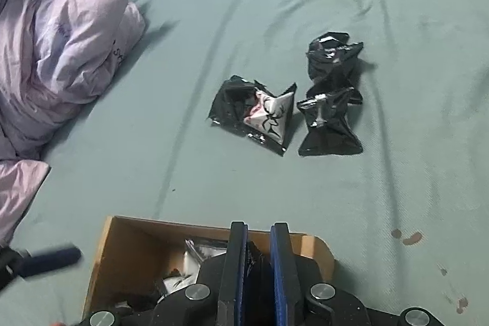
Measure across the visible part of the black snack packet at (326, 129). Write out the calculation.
Physical size ≈ 5.5 cm
Edge pixels: (321, 94), (331, 154)
Apparent size = sqrt((331 - 321)^2 + (154 - 94)^2) = 61 px
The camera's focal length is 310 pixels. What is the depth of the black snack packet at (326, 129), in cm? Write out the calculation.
Depth = focal length * physical size / apparent size = 310 * 5.5 / 61 = 28.0 cm
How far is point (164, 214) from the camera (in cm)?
32.4
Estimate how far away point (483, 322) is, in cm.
14.9
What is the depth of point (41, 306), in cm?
33.7
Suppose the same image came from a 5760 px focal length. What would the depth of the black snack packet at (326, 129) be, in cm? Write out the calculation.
Depth = focal length * physical size / apparent size = 5760 * 5.5 / 61 = 519.3 cm
